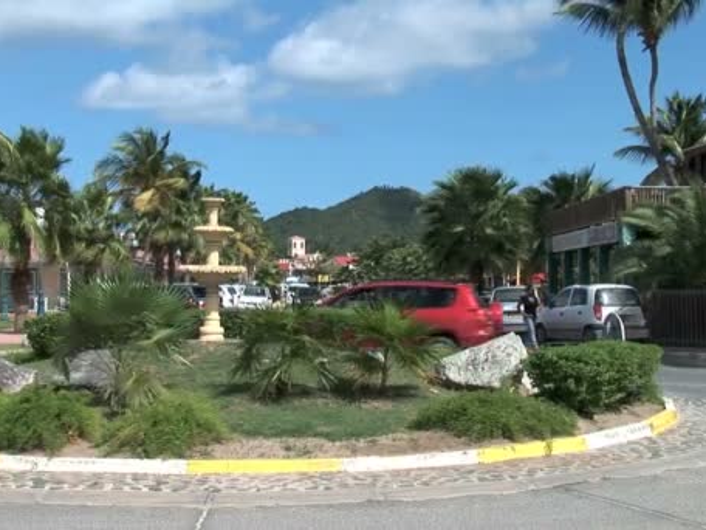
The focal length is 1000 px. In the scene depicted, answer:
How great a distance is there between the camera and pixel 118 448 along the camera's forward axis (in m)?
9.59

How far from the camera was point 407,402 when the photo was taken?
39.2 feet

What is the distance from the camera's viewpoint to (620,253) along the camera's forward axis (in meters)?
30.7

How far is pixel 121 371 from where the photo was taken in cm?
1116

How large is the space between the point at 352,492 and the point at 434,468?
1.17m

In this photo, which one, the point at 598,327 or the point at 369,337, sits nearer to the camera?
the point at 369,337

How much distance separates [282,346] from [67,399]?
255cm

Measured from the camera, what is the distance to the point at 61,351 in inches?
455

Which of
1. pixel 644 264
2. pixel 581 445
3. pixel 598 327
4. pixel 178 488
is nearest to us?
pixel 178 488

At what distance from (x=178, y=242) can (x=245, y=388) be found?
4146 centimetres

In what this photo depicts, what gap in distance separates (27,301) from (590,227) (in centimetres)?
2040

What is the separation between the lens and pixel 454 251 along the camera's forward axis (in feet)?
149

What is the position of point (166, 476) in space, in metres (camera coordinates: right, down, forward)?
(-1.67, 1.89, 9.02)

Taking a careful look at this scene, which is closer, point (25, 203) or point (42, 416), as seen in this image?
point (42, 416)

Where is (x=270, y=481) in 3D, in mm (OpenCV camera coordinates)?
(-728, 1900, 8824)

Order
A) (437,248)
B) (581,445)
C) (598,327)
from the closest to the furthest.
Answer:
(581,445) → (598,327) → (437,248)

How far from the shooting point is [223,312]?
21027 mm

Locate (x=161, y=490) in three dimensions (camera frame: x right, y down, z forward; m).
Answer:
(-1.60, 1.89, 8.43)

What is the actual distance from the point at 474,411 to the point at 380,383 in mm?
2506

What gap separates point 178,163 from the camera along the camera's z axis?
51.3 meters

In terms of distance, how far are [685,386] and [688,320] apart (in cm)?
1106

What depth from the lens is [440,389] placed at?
12.7 meters

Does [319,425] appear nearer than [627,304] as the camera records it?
Yes
